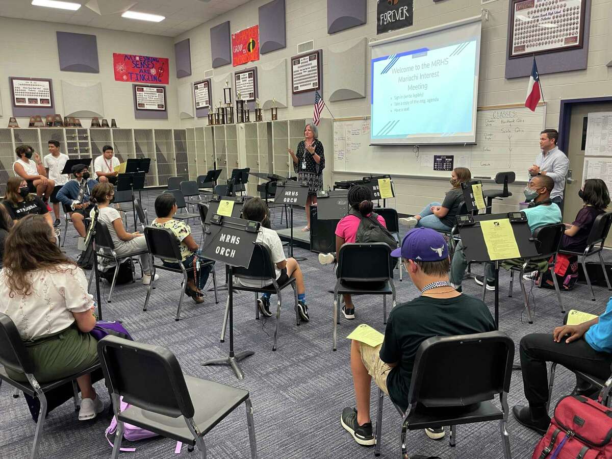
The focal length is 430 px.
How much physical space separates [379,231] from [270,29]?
26.3ft

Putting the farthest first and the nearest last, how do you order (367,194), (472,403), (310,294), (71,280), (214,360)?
(310,294)
(367,194)
(214,360)
(71,280)
(472,403)

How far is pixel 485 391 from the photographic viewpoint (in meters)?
1.59

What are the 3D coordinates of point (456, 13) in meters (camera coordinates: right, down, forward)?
(2.21, -3.18, 6.34)

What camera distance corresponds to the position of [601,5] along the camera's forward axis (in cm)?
491

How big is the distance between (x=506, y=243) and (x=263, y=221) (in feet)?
5.70

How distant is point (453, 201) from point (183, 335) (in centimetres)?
286

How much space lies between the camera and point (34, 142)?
11.3 m

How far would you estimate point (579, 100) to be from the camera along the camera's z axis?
5.23 m

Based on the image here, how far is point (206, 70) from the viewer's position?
12281 millimetres

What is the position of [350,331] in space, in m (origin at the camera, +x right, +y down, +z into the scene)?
(0.34, 0.79, 3.35)

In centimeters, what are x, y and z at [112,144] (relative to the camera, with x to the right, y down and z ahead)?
(-564, -249, 1255)

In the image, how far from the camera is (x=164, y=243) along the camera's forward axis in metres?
3.66

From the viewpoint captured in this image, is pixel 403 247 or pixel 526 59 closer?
pixel 403 247

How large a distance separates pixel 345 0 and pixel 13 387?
780cm

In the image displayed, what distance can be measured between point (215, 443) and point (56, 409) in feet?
3.26

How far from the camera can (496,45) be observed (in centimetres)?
596

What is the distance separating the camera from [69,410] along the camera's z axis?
2.41 metres

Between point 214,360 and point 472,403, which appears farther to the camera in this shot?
point 214,360

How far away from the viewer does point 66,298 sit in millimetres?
1965

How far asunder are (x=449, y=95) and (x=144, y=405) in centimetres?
630

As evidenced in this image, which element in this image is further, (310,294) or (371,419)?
(310,294)

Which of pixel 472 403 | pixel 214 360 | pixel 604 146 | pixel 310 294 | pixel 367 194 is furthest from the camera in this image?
pixel 604 146
